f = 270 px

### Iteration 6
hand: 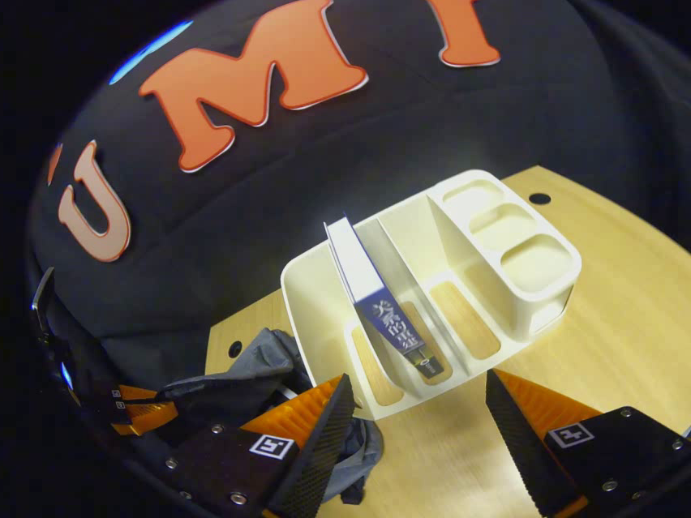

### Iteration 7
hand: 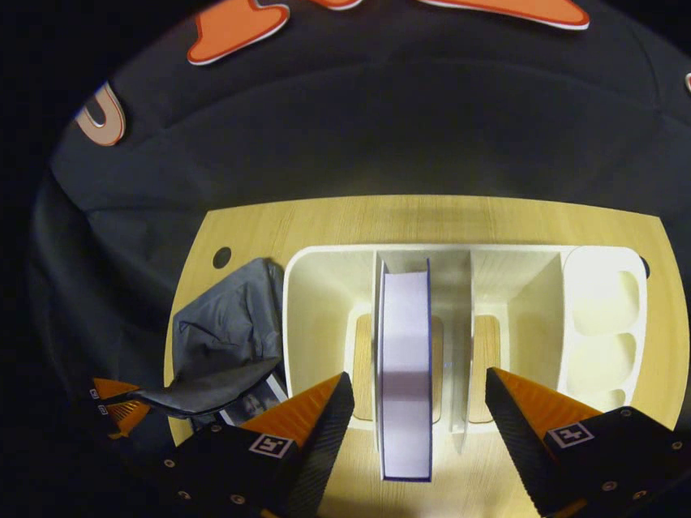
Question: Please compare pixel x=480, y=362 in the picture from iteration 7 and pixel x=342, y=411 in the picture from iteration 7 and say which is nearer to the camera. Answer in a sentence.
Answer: The closer one is pixel x=342, y=411 in the picture from iteration 7.

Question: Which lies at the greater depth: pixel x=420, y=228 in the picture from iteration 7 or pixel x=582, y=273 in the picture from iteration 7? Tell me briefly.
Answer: Pixel x=420, y=228 in the picture from iteration 7, by depth.

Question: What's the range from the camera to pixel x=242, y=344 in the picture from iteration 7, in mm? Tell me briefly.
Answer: Maybe 369 mm.

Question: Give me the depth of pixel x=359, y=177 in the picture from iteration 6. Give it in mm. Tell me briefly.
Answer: 492 mm or so.

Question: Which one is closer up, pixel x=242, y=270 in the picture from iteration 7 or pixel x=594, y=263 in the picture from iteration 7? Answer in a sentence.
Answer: The nearer one is pixel x=594, y=263 in the picture from iteration 7.

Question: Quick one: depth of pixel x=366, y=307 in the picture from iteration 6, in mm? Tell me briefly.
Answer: Maybe 192 mm.

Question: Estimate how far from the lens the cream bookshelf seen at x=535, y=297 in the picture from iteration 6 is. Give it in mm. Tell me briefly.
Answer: Somewhere near 210 mm.

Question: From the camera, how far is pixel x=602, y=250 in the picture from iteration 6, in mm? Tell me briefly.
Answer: Around 298 mm.

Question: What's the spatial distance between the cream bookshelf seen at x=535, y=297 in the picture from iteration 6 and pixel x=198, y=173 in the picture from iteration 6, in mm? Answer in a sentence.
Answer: It comes to 551 mm.

